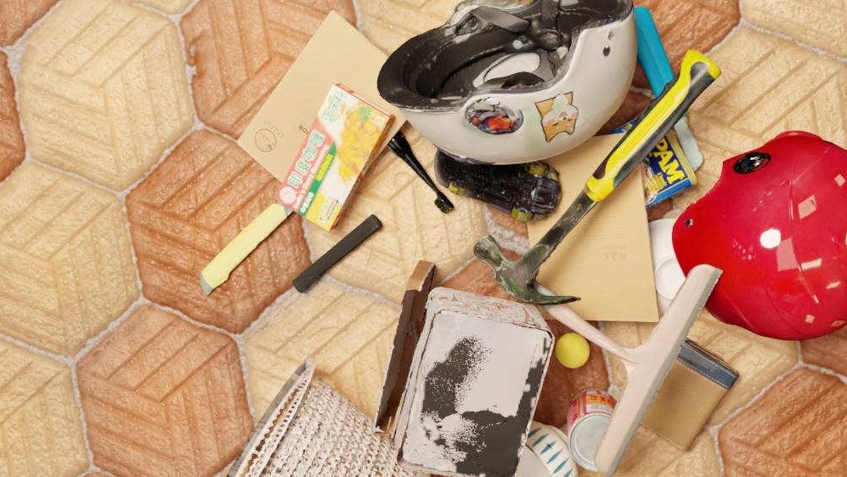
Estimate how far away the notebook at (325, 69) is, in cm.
92.0
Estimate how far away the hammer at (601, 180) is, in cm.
82.0
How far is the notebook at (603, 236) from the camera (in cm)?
88.4
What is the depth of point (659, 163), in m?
0.861
